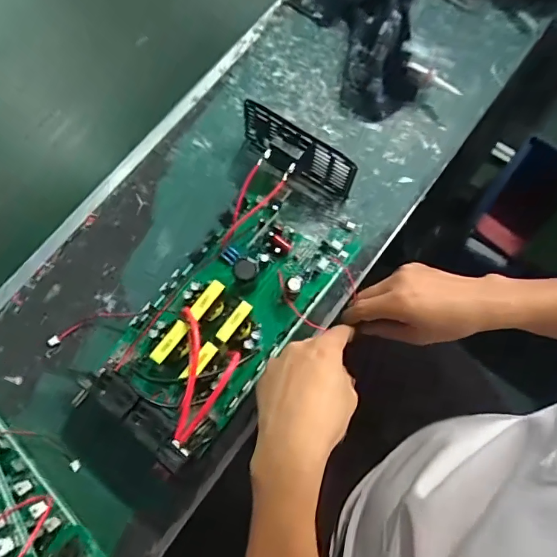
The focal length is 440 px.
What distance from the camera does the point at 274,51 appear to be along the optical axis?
521mm

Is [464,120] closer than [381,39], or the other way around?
[381,39]

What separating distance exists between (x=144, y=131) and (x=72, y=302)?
4.275 ft

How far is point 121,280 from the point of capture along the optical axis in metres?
0.452

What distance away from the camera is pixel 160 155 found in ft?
1.610

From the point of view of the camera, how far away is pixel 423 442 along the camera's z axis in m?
0.460

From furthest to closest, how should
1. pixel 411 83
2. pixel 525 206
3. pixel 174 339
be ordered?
pixel 525 206 → pixel 411 83 → pixel 174 339

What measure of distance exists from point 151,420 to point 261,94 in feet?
1.222

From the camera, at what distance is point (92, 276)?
452 millimetres

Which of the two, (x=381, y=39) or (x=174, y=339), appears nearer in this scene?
(x=174, y=339)

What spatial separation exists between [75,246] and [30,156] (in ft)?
3.701

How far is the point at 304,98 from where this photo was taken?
517 millimetres

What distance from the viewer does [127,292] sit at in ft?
1.473

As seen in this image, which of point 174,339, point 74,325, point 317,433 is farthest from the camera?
point 74,325

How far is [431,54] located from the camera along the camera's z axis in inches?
20.39

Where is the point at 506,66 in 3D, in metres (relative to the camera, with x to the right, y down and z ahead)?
(0.267, -0.248, 0.516)

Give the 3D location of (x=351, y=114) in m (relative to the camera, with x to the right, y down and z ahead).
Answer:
(0.084, -0.190, 0.510)

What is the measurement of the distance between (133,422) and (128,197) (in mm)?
239

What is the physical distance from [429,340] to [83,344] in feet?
1.099

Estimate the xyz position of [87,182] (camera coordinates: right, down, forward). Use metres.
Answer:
(-0.660, -0.333, 1.521)

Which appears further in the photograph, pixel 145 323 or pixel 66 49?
pixel 66 49

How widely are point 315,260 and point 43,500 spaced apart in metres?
0.329

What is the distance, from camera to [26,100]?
1.274 m
